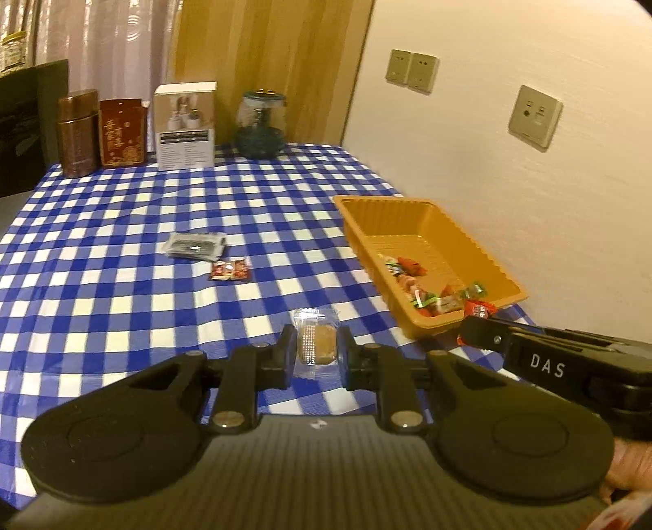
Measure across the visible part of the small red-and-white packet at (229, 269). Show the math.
Real size ≈ 5.2 cm
Opposite edges: (211, 269), (250, 269)
Size in the image = 250 − 211 = 39 px
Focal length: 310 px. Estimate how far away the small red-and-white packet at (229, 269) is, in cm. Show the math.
Depth = focal length × real size / size in the image = 310 × 5.2 / 39 = 41.3 cm
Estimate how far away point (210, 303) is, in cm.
34.7
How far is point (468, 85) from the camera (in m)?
0.463
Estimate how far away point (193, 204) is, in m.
0.516
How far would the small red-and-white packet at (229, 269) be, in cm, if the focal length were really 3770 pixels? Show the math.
Depth = focal length × real size / size in the image = 3770 × 5.2 / 39 = 502.7 cm
